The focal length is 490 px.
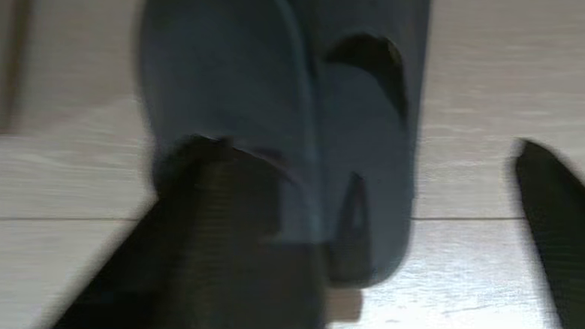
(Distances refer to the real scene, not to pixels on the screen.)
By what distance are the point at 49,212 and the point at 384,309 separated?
0.767ft

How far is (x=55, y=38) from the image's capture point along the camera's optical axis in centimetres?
36.7

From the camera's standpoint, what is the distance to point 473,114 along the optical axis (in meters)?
0.334

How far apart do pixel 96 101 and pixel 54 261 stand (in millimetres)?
113

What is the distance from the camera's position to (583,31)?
13.35 inches

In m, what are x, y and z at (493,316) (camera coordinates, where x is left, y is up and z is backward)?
(-0.132, -0.099, -0.305)

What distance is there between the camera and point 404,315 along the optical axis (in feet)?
1.017

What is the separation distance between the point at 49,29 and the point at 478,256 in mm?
344

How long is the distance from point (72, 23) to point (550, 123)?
0.351 meters

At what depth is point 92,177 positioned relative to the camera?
1.132 feet

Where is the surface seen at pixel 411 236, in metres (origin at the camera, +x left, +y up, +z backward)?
(-0.079, -0.047, -0.316)

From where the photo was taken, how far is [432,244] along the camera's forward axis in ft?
1.043

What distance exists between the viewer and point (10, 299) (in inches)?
13.08

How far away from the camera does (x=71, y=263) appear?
0.334 m

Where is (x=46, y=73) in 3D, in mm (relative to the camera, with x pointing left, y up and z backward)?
(175, 65, -363)

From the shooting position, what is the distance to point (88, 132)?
0.352m

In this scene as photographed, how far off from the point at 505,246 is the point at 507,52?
0.139 meters

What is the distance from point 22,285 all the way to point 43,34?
178mm
